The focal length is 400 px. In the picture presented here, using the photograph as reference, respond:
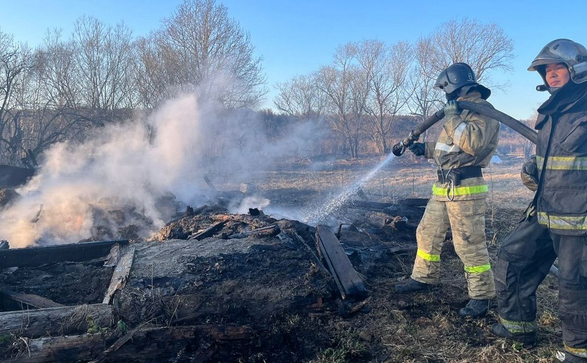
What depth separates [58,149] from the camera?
13.4m

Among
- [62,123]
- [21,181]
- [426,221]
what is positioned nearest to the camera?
[426,221]

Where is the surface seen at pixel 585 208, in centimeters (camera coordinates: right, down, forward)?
(195, 18, 260)

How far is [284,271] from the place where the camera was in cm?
441

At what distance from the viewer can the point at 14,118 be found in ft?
74.0

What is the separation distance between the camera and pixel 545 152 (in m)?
2.88

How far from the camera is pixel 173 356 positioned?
319 cm

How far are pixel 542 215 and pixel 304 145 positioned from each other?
3467cm

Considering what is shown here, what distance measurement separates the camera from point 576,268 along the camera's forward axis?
264 centimetres

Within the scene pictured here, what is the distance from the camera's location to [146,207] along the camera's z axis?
8.81 meters

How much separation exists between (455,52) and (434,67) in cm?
198

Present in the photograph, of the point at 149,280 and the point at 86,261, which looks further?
the point at 86,261

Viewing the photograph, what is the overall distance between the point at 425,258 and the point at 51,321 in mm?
3392

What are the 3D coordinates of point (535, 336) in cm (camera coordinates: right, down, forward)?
(192, 123, 311)

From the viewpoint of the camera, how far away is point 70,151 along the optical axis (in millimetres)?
14014

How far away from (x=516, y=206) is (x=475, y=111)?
7703 mm

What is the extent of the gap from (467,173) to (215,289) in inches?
104

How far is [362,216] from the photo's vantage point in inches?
322

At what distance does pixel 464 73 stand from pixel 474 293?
2.12 m

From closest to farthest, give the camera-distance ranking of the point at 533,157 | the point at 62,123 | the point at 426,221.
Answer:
the point at 533,157, the point at 426,221, the point at 62,123

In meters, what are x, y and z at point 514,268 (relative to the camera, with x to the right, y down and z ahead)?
(1.74, 0.69, 3.09)

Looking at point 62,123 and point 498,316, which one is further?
point 62,123

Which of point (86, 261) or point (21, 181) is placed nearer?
point (86, 261)
